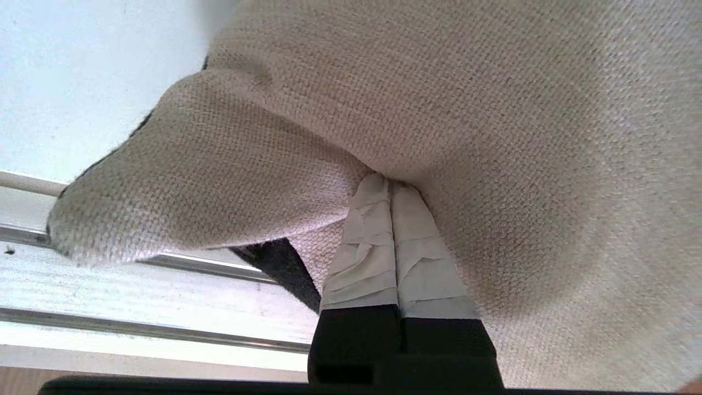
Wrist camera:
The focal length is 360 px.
From the lens, the surface at x=40, y=146 is about 167 millimetres away.
The distance from the camera to the surface at x=129, y=337 is 194 millimetres.
The estimated depth of the surface at x=49, y=325 from the camera is 186 millimetres.
The Euclidean distance from the surface at x=37, y=239 to the surface at x=93, y=295 measures 38 millimetres.
